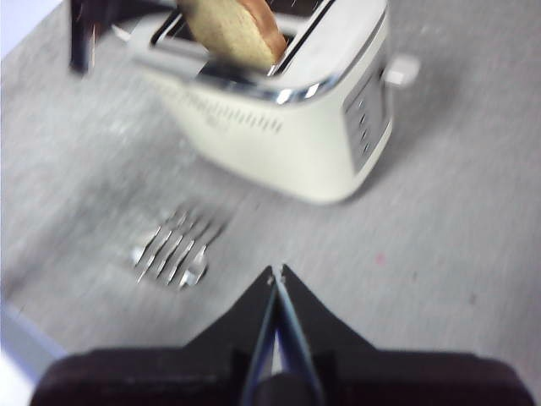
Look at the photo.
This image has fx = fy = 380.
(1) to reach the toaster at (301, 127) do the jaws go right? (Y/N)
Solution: Y
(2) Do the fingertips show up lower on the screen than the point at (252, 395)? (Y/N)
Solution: N
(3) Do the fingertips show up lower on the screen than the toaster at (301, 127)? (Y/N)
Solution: Y
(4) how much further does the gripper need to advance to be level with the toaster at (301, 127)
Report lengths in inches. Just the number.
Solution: 8.4
